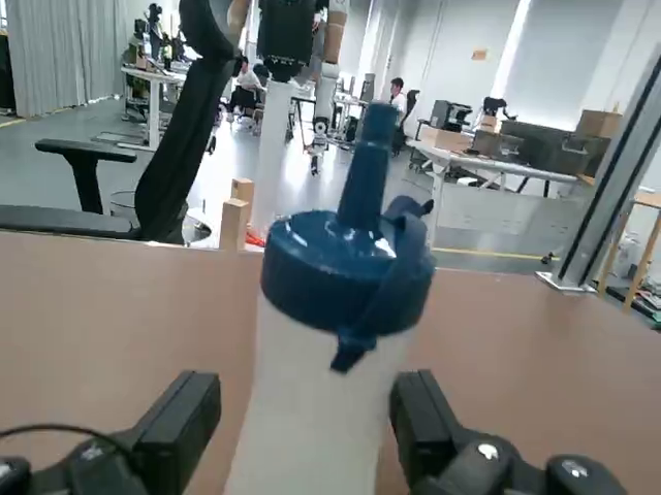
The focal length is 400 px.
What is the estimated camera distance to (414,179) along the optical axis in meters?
4.835

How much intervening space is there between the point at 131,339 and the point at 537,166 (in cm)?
237.4

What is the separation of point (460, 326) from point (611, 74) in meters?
4.513

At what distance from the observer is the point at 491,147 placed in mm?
2178

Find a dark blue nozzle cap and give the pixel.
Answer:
[346,263]

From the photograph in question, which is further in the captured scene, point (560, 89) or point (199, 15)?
point (560, 89)

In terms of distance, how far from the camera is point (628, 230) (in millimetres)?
2903

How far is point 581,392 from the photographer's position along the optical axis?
13.51 inches

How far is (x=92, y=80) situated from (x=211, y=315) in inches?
271.46

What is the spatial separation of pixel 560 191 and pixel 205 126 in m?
3.187

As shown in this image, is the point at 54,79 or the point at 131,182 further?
the point at 54,79

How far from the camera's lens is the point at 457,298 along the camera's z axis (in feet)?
1.546

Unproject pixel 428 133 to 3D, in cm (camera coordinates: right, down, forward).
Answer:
(53.7, -67.4, 226.9)

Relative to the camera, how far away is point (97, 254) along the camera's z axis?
0.408 meters

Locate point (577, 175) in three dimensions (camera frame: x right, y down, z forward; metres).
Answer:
(1.373, -0.428, 2.228)

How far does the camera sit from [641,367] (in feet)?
1.319

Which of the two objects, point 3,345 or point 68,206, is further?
point 68,206

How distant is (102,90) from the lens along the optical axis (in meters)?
6.067
